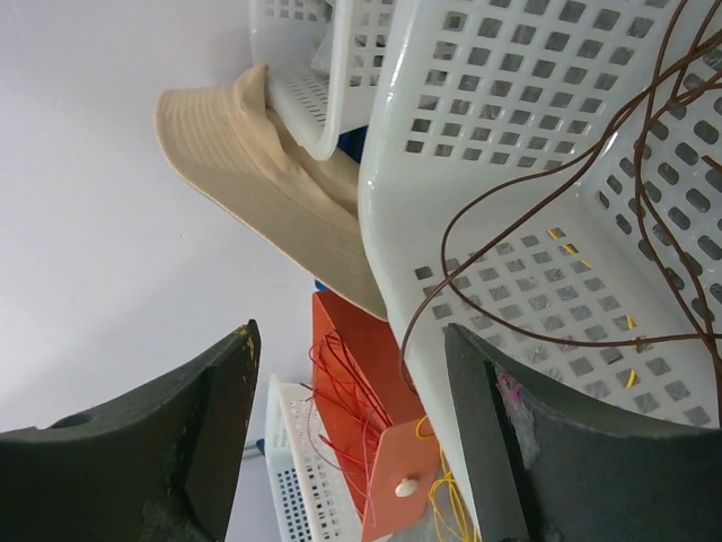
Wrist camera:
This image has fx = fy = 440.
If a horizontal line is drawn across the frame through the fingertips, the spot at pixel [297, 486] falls below it.
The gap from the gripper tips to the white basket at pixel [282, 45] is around 0.38 m.
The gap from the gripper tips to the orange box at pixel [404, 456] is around 0.26 m.
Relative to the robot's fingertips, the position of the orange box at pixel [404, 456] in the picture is lower.
